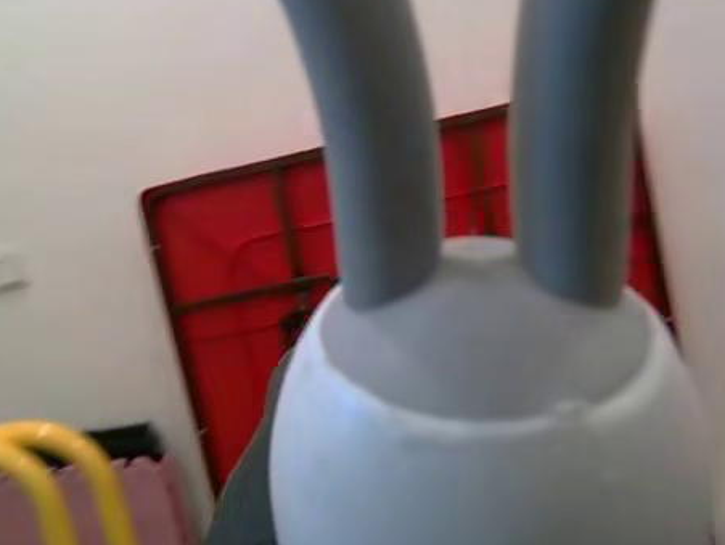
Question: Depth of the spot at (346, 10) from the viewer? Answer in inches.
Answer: 2.0 inches

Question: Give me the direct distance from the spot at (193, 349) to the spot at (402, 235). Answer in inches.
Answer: 47.2 inches

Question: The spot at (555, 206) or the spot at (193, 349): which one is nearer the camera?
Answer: The spot at (555, 206)

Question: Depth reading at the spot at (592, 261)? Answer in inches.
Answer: 2.5 inches

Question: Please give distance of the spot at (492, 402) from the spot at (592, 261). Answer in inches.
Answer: 0.7 inches

